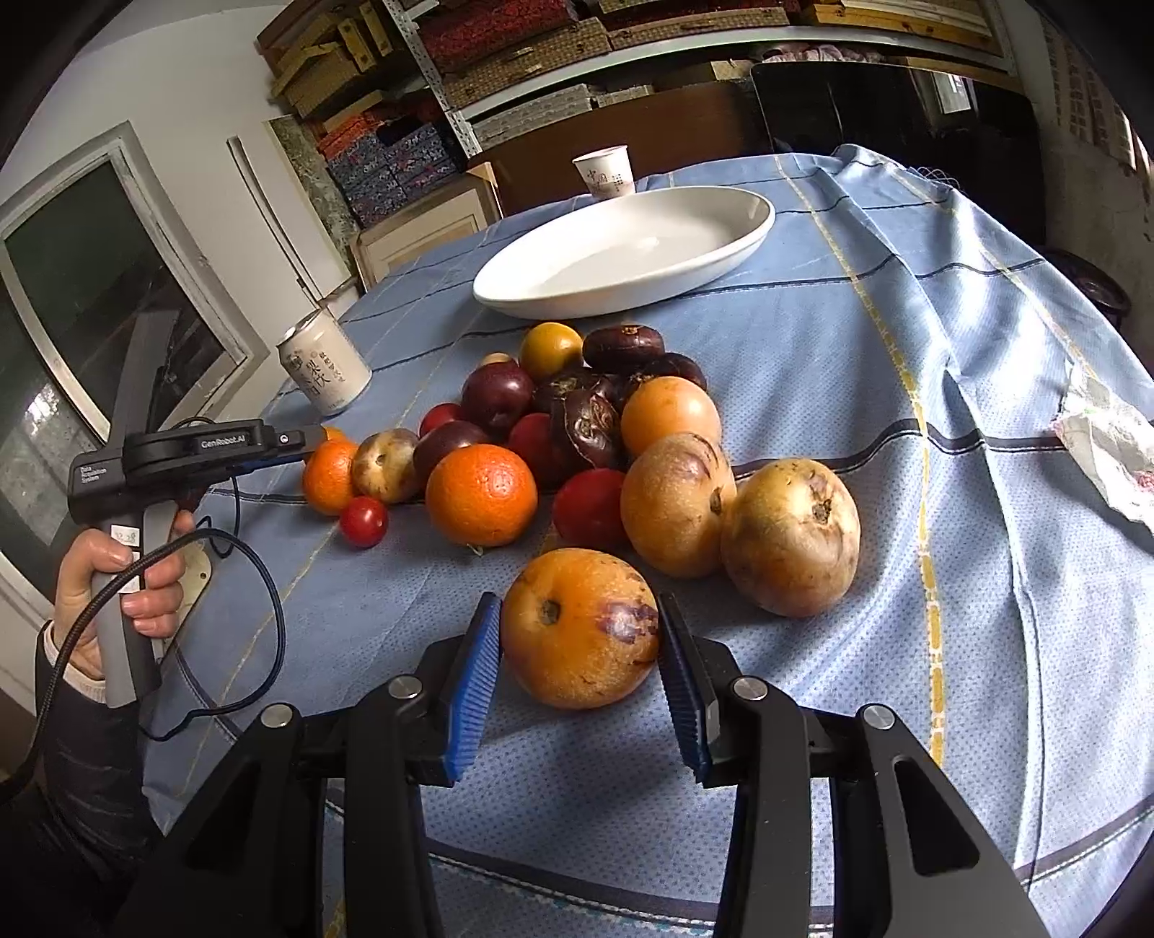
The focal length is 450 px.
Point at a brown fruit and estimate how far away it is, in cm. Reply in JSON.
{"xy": [791, 532], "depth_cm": 10.4}
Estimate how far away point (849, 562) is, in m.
0.105
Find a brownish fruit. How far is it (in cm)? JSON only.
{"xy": [679, 490], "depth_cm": 12.5}
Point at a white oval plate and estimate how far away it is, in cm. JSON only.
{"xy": [627, 252], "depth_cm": 35.5}
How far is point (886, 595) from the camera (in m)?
0.114
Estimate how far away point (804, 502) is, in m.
0.108
